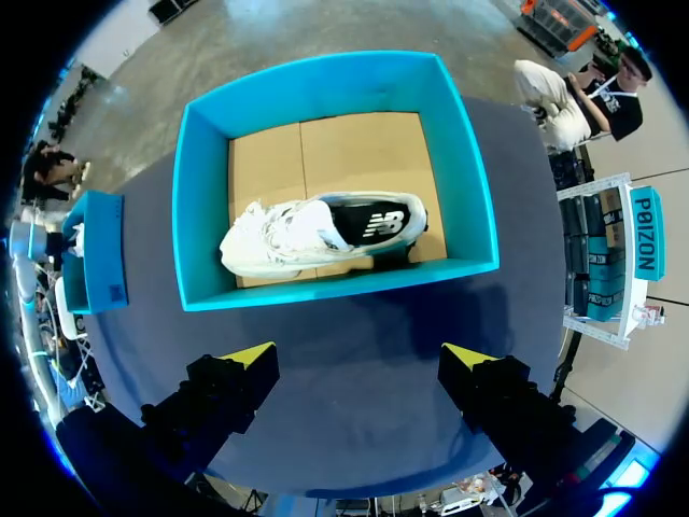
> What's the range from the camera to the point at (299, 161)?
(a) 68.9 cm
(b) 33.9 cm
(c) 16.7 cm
b
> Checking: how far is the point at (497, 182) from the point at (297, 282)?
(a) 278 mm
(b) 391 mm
b
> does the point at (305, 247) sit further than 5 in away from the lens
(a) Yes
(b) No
a
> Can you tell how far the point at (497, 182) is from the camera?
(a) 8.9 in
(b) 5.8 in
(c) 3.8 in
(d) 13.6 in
d
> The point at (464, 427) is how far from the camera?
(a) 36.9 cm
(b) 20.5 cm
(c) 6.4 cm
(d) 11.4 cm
a
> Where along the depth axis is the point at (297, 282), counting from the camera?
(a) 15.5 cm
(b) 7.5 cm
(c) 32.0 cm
c
